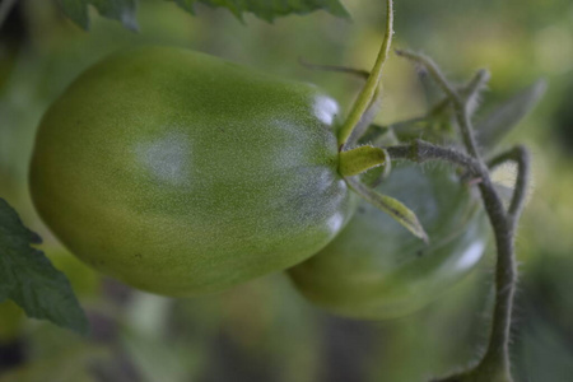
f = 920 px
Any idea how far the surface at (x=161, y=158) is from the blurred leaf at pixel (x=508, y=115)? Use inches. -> Approximately 3.6 inches.
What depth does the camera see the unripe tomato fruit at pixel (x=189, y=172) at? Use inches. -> Approximately 6.8 inches.
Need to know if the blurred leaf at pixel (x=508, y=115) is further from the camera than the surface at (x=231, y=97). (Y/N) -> Y.
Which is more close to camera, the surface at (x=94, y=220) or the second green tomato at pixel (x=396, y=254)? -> The surface at (x=94, y=220).
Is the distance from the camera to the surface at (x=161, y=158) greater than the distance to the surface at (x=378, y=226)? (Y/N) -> N.
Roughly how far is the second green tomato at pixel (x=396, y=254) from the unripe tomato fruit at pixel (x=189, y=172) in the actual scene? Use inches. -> Approximately 2.3 inches.
